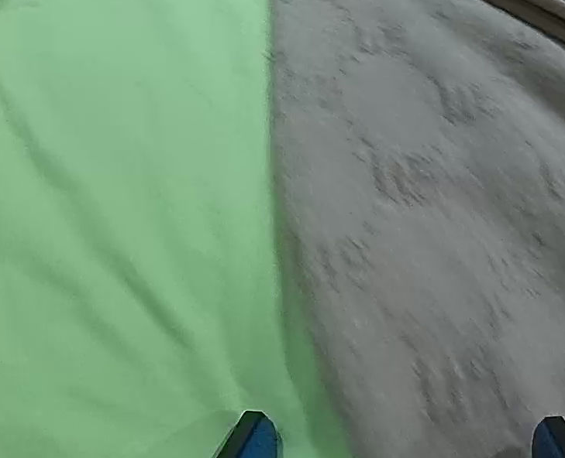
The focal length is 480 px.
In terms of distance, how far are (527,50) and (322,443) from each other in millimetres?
207

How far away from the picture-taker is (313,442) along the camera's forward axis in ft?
0.39

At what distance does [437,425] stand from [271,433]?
1.79 inches

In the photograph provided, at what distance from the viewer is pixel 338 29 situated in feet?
0.67

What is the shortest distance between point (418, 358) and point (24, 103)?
0.17 meters

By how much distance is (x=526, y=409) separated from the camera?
11.8 cm

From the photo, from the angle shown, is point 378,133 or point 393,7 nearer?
point 378,133

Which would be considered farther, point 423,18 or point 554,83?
point 423,18

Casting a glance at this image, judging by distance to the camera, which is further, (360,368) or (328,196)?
(328,196)

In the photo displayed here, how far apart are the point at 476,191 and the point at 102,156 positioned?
0.13 metres

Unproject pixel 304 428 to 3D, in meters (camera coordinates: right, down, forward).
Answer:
(0.004, 0.053, 0.121)

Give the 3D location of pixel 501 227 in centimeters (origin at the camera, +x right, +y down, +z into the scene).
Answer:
(7.4, -0.2, 15.2)

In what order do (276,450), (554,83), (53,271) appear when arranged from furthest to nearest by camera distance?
(554,83) > (53,271) > (276,450)

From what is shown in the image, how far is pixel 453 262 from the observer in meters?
0.14

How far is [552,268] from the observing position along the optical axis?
14.5cm

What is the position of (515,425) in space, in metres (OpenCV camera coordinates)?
(0.064, 0.055, 0.116)

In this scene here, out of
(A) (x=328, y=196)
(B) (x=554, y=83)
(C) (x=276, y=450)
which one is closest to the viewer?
(C) (x=276, y=450)

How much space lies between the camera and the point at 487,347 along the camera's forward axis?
12.8 centimetres

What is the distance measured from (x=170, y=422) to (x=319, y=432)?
0.04 m

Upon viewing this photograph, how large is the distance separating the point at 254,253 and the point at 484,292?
0.07 m

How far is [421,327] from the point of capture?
0.430ft

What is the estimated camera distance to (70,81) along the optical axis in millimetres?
172

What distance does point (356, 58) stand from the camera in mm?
195
